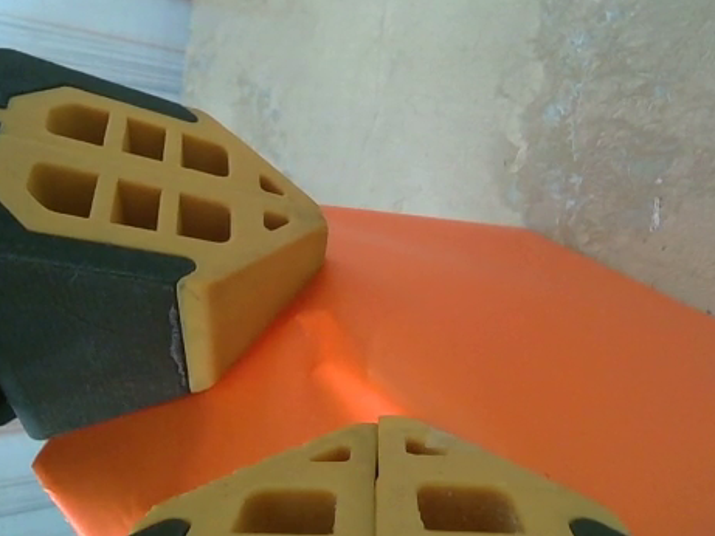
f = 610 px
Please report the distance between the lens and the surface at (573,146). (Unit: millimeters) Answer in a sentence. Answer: From the viewpoint of this photo, the surface at (573,146) is 246 millimeters away.
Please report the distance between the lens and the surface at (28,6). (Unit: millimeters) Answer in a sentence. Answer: From the viewpoint of this photo, the surface at (28,6) is 600 millimeters away.
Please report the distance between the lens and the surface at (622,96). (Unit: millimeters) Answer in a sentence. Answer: From the viewpoint of this photo, the surface at (622,96) is 227 millimeters away.
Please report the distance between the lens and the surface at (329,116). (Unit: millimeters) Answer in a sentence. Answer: From the viewpoint of this photo, the surface at (329,116) is 405 millimeters away.
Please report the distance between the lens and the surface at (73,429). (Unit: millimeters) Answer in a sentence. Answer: From the viewpoint of this photo, the surface at (73,429) is 122 millimeters away.
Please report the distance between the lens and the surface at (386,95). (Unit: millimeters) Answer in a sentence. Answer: From the viewpoint of this photo, the surface at (386,95) is 352 millimeters away.
